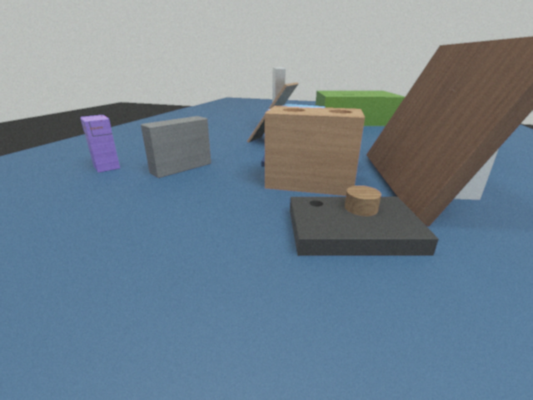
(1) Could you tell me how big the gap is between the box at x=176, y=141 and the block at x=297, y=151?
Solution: 8.3 cm
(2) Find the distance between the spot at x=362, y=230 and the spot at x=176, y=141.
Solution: 22.0 cm
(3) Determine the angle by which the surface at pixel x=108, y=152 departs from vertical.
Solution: 0 deg
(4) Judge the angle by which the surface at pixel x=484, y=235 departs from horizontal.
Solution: 0 deg
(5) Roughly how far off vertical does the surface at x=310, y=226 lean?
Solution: 90 deg
